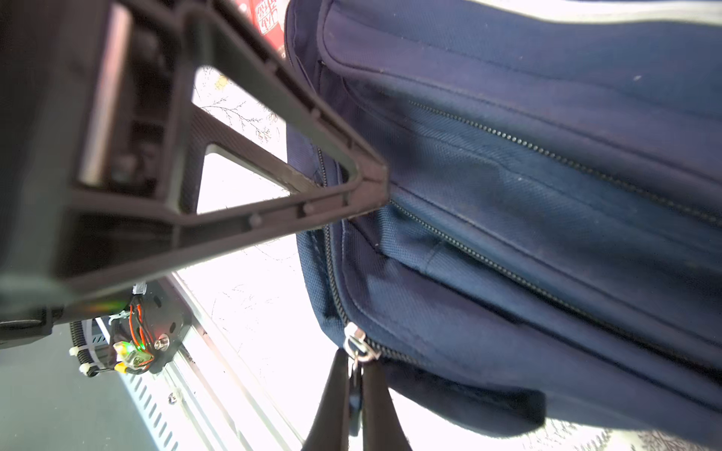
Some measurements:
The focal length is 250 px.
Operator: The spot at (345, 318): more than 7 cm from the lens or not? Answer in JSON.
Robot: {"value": true}
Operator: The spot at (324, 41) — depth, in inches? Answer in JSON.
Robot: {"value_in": 5.1}
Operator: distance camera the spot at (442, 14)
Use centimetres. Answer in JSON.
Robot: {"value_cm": 11.3}
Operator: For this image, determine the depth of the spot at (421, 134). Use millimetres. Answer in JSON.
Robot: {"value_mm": 111}
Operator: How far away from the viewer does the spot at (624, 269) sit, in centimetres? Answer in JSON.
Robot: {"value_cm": 8.6}
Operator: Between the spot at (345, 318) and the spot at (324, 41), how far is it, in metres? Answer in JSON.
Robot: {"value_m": 0.125}
